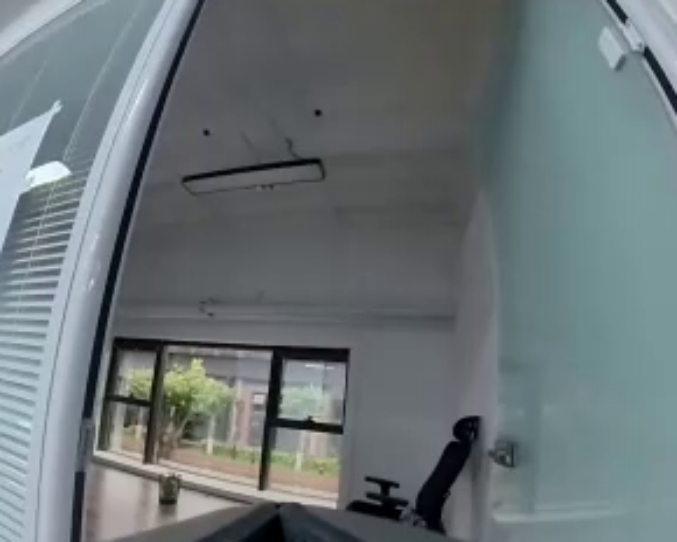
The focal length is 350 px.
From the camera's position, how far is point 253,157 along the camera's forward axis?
3563 millimetres

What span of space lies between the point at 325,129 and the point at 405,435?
3076mm

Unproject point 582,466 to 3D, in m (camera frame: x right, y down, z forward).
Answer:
(0.567, 0.407, 0.661)

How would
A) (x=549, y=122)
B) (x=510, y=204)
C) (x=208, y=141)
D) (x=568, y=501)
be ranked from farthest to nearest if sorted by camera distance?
(x=208, y=141)
(x=510, y=204)
(x=549, y=122)
(x=568, y=501)

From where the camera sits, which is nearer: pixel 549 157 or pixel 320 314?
pixel 549 157

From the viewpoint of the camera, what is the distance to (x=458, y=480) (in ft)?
8.275

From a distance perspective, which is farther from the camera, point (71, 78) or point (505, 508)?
point (505, 508)

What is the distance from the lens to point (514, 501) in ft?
3.228

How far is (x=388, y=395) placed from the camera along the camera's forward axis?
3.586m

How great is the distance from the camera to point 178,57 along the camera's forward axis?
0.690m

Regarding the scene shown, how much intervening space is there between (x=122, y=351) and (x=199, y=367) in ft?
4.902

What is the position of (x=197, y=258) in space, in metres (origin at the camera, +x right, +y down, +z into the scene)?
(-1.899, -0.211, 4.542)

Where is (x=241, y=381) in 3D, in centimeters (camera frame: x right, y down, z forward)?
(-123.3, 142.5, 425.5)

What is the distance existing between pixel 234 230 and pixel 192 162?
3.903 feet

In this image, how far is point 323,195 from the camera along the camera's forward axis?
13.345 ft

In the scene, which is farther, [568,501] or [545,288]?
[545,288]

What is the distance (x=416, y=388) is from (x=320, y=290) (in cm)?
151.0

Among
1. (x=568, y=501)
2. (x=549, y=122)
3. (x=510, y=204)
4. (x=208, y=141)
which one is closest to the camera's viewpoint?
(x=568, y=501)

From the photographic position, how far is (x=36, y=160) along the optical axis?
66.4 centimetres

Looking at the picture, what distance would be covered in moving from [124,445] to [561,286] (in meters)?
5.534

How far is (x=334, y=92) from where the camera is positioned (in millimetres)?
2846

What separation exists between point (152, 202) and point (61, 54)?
3.683 metres

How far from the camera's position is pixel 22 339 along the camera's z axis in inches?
19.17
